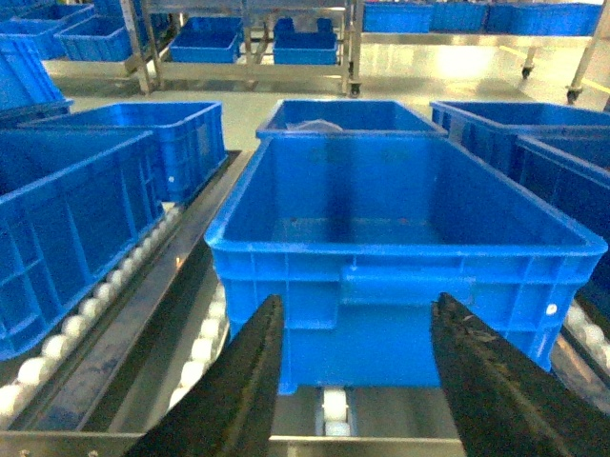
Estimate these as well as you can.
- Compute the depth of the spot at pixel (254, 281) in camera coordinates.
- Around 0.298 metres.
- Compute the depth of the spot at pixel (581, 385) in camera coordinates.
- Around 0.360 metres.
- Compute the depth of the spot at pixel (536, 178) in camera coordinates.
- Around 0.634 metres.
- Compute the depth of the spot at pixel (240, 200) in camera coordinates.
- Around 0.389 metres.
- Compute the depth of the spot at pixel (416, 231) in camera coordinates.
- Around 0.687 metres.
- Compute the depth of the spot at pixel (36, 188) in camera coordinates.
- Around 0.409 metres.
